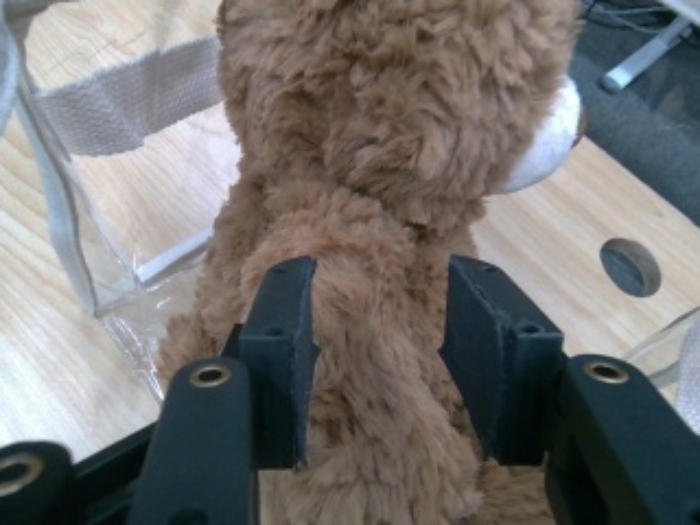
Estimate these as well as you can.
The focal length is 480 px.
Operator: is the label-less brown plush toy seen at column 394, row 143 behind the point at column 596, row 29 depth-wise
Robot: No.
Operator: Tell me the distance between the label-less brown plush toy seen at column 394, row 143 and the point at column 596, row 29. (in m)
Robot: About 1.881 metres.
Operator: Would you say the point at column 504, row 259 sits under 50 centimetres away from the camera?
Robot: Yes.
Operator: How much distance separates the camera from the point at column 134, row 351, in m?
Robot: The camera is 0.265 metres from the point at column 134, row 351.
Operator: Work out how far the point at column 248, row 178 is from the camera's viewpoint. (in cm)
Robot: 15.9 centimetres, roughly.
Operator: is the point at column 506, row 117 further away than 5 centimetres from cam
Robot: Yes.
